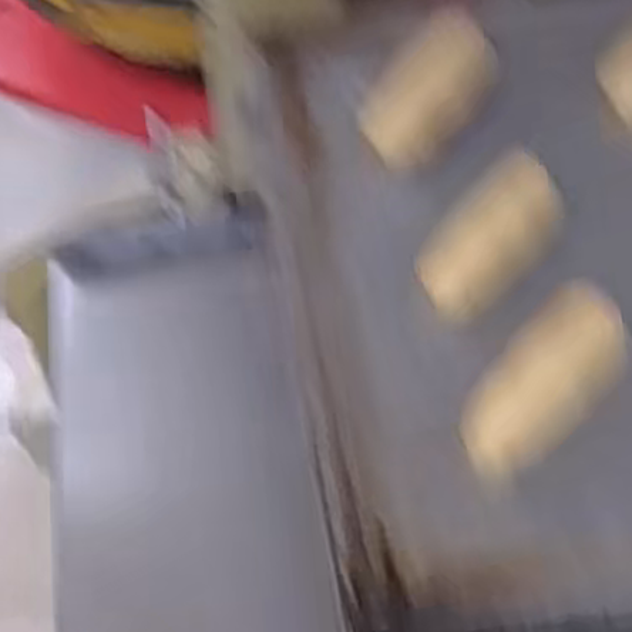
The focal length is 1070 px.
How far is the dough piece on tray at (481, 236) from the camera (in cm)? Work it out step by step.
Opposite edges: (429, 300), (552, 177)
Physical size ~ 7.7 cm
Size in pixels = sqrt((552 - 429)**2 + (300 - 177)**2) = 174 px
Distance = focal length * physical size / size in pixels = 1070 * 7.7 / 174 = 47.4 cm
